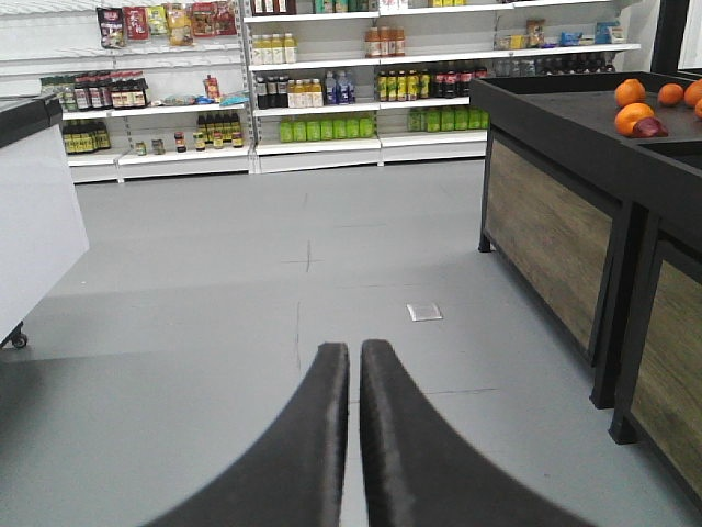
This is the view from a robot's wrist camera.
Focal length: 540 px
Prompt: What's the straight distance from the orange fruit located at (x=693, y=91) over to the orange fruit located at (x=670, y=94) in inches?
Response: 2.6 inches.

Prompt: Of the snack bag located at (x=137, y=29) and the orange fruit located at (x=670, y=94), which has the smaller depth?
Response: The orange fruit.

